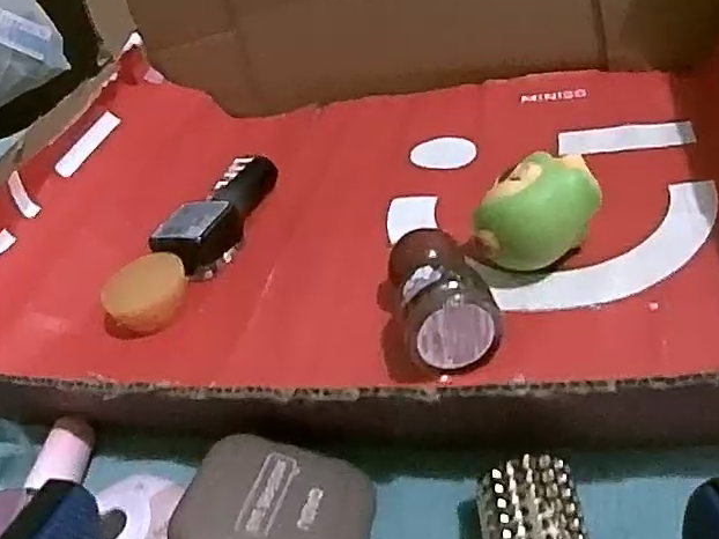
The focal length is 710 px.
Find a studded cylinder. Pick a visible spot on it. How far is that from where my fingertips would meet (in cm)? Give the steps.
Where the fingertips would meet: pixel (395, 476), depth: about 12.9 cm
Studded cylinder: pixel (532, 528), depth: about 15.0 cm
Ahead = object depth - fingertip depth = 15.0 - 12.9 = 2.1 cm
Right of the fingertips: about 3.1 cm
Down from the fingertips: about 1.9 cm
Straight-line distance = sqrt(ahead^2 + right^2 + down^2) = sqrt(2.1^2 + 3.1^2 + 1.9^2) = 4.2 cm
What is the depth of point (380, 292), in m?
0.263
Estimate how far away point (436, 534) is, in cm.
18.1
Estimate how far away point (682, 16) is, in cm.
33.6
